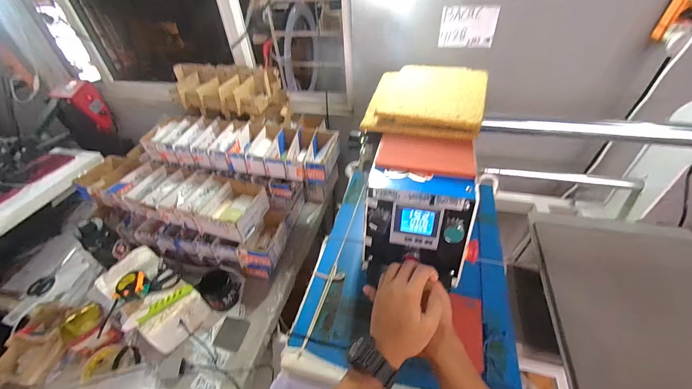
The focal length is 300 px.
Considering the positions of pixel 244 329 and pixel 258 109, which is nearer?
pixel 244 329

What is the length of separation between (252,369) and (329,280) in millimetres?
333

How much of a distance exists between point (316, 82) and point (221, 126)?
0.749m

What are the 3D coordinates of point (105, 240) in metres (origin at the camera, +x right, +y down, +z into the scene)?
(-0.642, 0.122, 0.797)

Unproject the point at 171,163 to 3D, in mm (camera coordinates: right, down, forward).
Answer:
(-579, -104, 990)

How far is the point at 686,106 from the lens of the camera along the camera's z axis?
745mm

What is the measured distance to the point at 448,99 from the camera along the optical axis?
55.1 centimetres

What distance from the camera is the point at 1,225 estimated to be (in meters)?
1.026

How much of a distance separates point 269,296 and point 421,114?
67.3 centimetres

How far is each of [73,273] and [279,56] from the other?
1.085 metres

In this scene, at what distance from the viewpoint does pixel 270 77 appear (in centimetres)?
107.3

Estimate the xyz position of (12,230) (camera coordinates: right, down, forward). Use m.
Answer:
(-1.186, 0.129, 1.060)

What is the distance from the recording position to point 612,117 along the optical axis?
874 millimetres

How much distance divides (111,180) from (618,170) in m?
1.721

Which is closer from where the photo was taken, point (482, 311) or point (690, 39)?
point (482, 311)

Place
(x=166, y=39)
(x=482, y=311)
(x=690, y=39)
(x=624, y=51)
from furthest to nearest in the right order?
1. (x=166, y=39)
2. (x=624, y=51)
3. (x=690, y=39)
4. (x=482, y=311)

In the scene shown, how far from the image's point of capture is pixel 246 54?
3.655 ft

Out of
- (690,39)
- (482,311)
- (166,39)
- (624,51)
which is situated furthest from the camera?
(166,39)

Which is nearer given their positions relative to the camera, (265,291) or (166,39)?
(265,291)

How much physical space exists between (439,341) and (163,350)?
28.55 inches

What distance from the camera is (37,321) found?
817 millimetres

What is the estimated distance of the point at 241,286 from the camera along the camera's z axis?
908 mm

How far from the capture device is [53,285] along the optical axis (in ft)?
3.354
